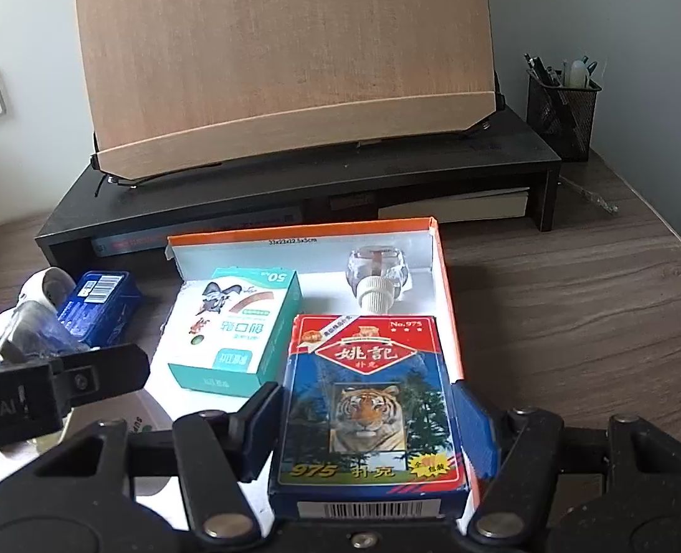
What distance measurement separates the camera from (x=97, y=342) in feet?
1.127

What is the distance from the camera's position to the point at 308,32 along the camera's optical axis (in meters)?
0.375

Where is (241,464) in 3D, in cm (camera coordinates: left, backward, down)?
(2.2, -9.5, 4.1)

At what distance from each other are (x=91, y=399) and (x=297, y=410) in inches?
2.85

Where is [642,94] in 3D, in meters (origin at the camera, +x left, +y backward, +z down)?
(-0.439, -0.538, -0.271)

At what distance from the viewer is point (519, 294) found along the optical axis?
357mm

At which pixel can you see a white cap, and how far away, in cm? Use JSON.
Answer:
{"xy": [377, 297], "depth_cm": 33.5}

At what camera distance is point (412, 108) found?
1.295 feet

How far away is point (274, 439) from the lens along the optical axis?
0.392 feet

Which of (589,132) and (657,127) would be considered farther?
(657,127)

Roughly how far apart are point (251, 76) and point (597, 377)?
0.379 m

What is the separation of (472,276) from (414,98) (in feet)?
0.546

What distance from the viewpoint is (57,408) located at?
106mm

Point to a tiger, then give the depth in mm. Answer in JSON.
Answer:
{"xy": [372, 404], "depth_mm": 136}

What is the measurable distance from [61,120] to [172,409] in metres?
0.454

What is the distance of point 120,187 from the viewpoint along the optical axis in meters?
0.428

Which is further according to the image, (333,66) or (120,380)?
(333,66)

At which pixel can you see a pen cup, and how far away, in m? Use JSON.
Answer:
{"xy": [562, 111], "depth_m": 0.477}

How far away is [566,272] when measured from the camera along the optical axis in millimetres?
368

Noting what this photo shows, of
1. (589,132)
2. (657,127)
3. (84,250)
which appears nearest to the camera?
(84,250)
